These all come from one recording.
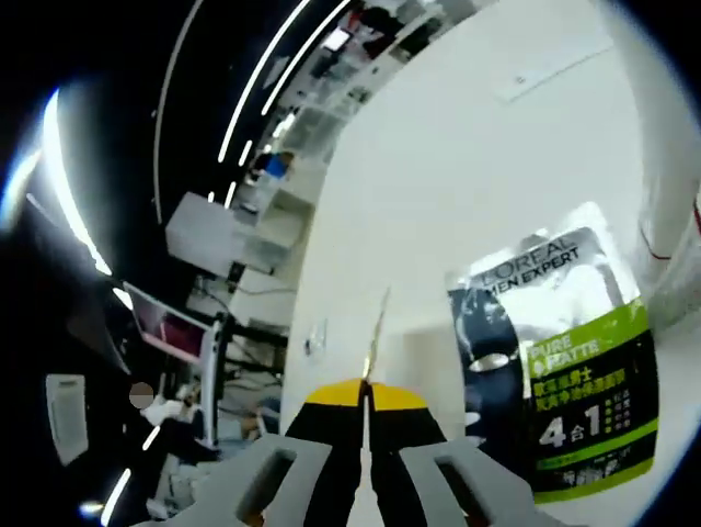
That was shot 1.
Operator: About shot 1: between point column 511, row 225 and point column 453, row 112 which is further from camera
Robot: My answer is point column 453, row 112.
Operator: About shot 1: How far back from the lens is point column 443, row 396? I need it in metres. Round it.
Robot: About 0.13 meters from the camera.
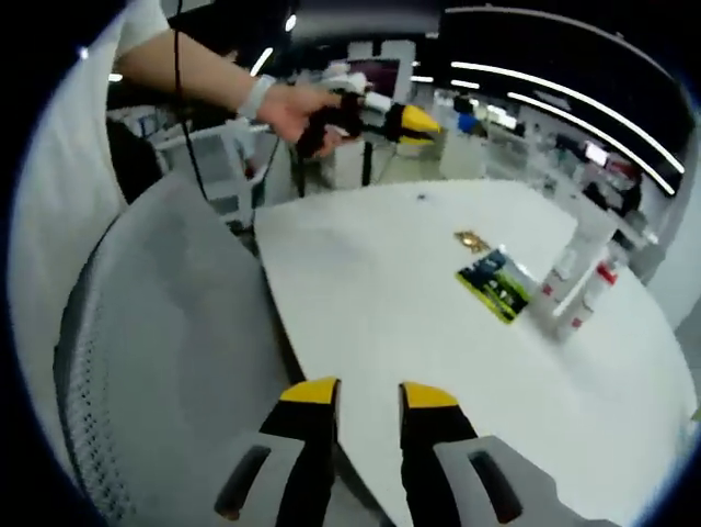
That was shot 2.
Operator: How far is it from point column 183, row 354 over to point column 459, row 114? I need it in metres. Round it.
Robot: About 3.30 meters, straight-line.
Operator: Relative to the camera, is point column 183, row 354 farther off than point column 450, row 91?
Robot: no
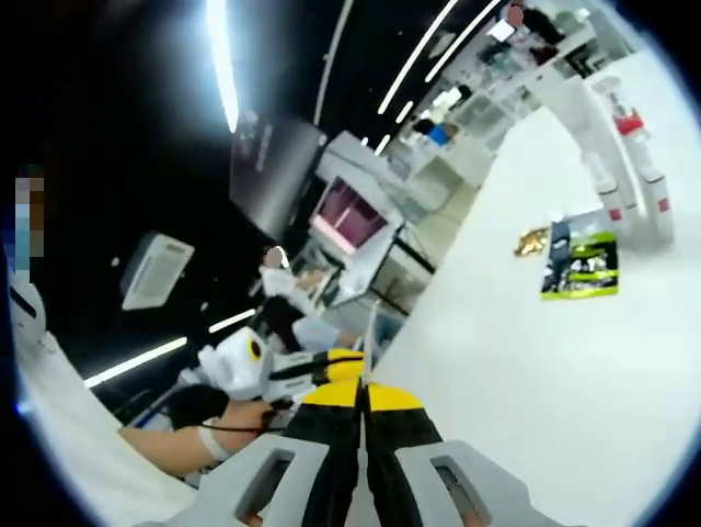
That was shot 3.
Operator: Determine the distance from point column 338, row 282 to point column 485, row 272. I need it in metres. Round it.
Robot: Approximately 0.59 meters.
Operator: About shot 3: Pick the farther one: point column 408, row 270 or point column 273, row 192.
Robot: Point column 408, row 270, it's more distant.
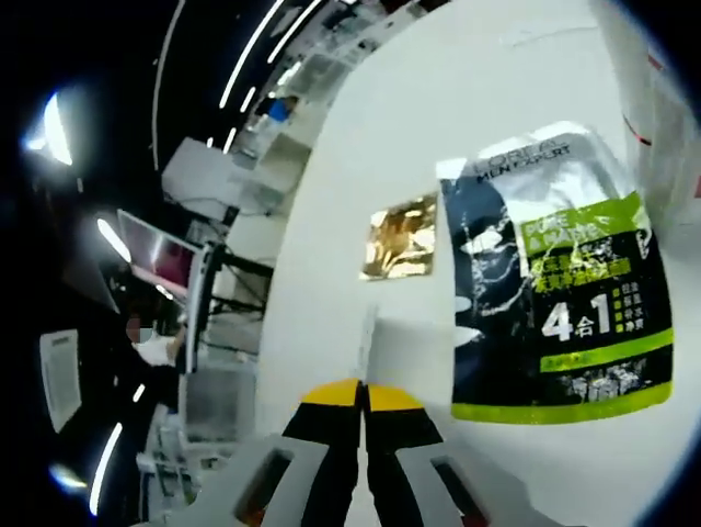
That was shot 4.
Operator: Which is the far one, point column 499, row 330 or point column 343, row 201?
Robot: I think point column 343, row 201.
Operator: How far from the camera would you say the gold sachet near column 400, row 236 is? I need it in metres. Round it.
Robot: About 0.17 meters.
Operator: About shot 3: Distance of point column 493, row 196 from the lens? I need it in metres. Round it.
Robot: It's about 0.54 meters away.
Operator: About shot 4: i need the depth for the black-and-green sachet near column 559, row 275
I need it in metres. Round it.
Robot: 0.08 meters or so.
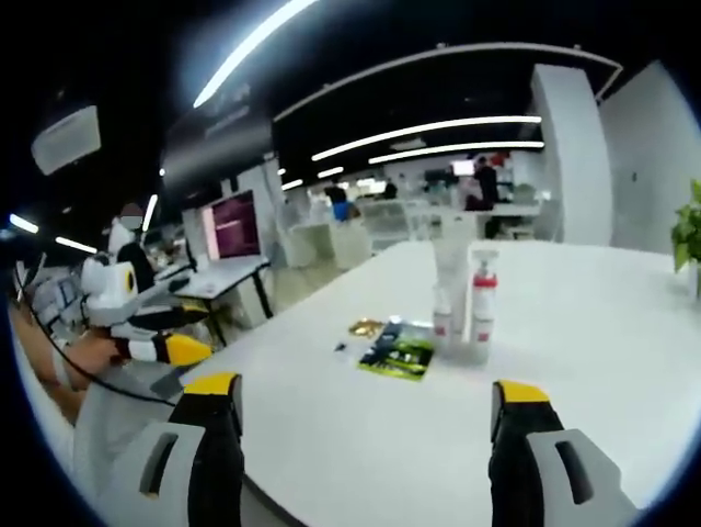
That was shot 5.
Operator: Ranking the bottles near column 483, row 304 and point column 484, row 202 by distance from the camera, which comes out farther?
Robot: My answer is point column 484, row 202.
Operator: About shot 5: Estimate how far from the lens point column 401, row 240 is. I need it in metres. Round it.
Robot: The depth is 2.09 meters.
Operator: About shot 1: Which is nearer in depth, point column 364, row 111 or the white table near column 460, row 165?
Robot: That's the white table near column 460, row 165.
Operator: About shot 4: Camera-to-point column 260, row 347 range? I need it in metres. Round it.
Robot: That's 0.35 meters.
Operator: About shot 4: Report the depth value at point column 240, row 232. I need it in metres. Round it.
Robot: The depth is 1.63 meters.
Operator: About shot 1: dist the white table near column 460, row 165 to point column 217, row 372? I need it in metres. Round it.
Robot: About 0.51 meters apart.
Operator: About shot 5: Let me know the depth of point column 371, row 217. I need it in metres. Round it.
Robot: 2.13 meters from the camera.
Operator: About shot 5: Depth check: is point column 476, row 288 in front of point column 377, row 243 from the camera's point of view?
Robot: yes
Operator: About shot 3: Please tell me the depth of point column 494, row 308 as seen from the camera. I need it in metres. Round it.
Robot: That's 0.31 meters.
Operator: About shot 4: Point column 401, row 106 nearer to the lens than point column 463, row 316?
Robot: no
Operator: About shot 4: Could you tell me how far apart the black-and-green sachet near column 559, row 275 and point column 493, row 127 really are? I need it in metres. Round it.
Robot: Just about 0.12 meters.
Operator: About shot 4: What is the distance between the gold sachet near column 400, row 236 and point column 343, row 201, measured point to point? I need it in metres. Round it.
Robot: About 0.12 meters.
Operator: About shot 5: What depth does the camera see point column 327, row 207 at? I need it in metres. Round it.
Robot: About 3.25 meters from the camera.
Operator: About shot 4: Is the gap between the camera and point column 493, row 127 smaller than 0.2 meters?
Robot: yes
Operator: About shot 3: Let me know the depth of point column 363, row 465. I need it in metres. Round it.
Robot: Point column 363, row 465 sits about 0.22 meters away.
